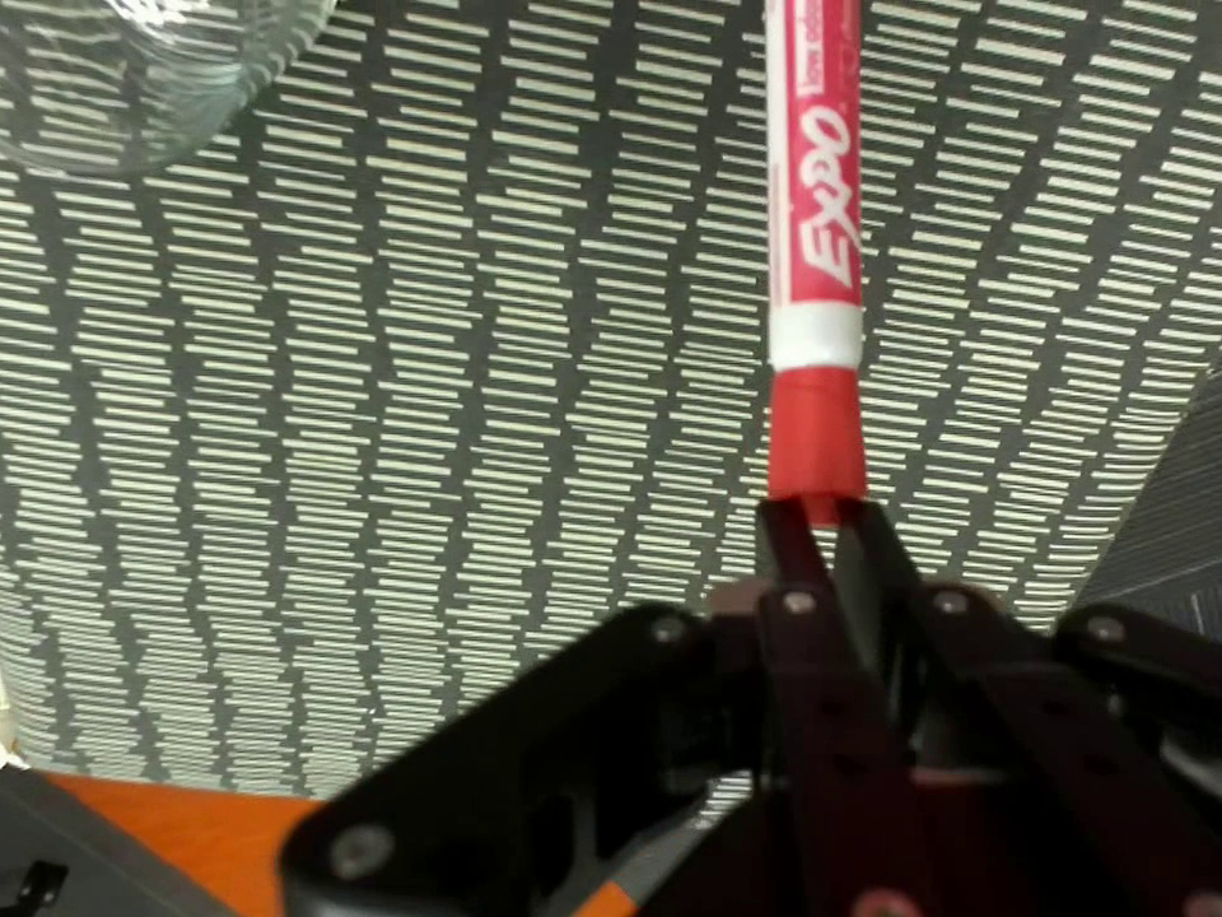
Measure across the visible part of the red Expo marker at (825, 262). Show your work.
Physical size ~ 1.7 cm
Edges: (770, 263), (860, 262)
Size in the image = sqrt((860 - 770)**2 + (263 - 262)**2) = 90 px
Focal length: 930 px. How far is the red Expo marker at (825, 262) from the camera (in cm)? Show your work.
Distance = focal length * physical size / size in the image = 930 * 1.7 / 90 = 17.6 cm
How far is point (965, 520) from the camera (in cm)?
38.2
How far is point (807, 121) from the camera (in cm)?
18.0
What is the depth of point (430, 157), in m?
0.292
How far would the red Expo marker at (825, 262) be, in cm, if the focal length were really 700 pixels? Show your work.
Distance = focal length * physical size / size in the image = 700 * 1.7 / 90 = 13.2 cm
